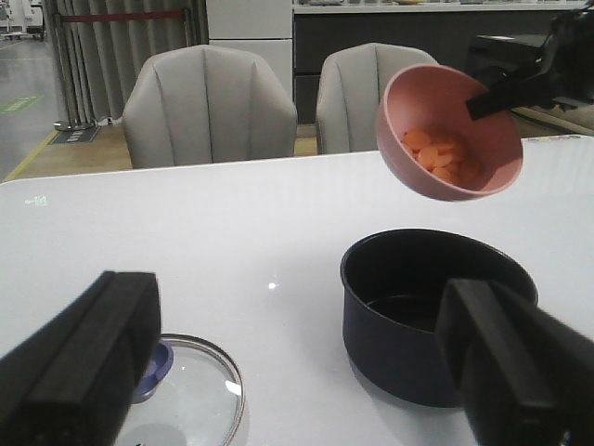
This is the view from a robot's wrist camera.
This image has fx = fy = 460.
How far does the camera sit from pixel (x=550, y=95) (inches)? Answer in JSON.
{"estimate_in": 13.6}
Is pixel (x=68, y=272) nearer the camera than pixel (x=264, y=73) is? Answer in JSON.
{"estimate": true}
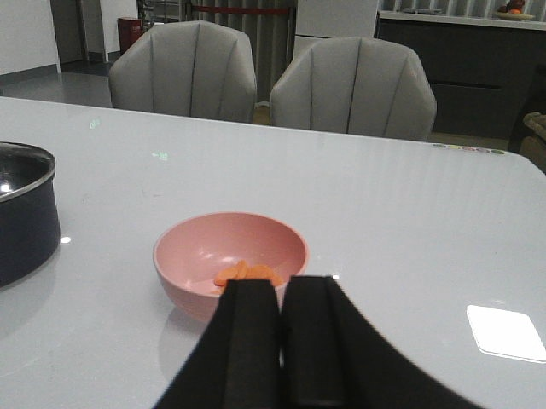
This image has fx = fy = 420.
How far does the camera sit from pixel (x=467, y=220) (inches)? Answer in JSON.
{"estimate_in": 22.5}
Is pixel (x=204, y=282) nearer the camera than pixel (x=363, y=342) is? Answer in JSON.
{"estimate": false}
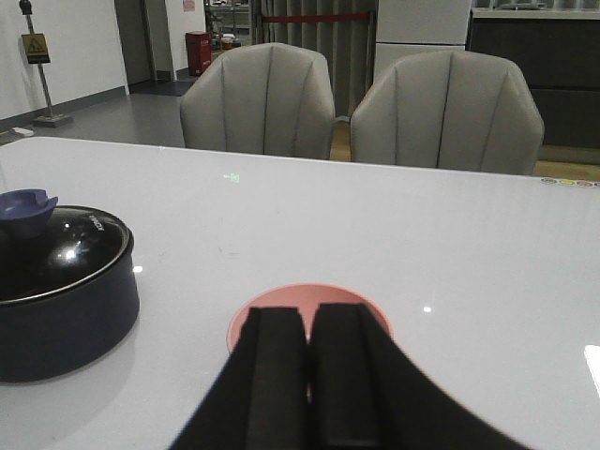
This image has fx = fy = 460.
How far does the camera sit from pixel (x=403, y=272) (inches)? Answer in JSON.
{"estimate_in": 22.4}
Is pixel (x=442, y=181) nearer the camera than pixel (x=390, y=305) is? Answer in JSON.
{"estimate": false}
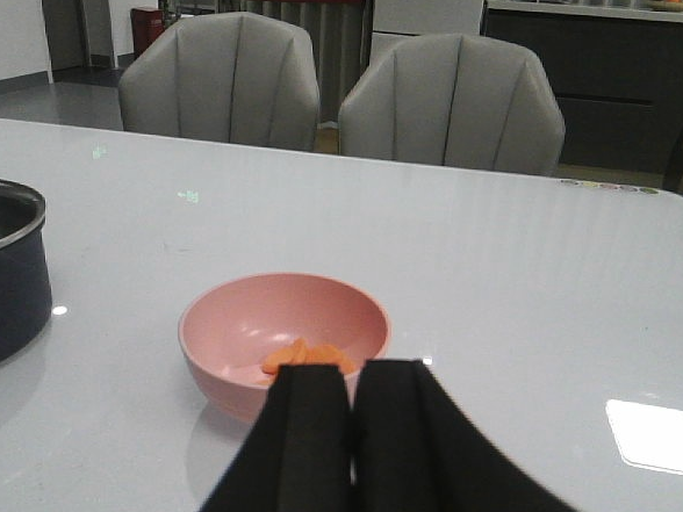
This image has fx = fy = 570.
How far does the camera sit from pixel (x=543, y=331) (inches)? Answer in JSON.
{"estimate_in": 19.1}
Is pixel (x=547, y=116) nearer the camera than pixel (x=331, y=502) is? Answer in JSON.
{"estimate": false}
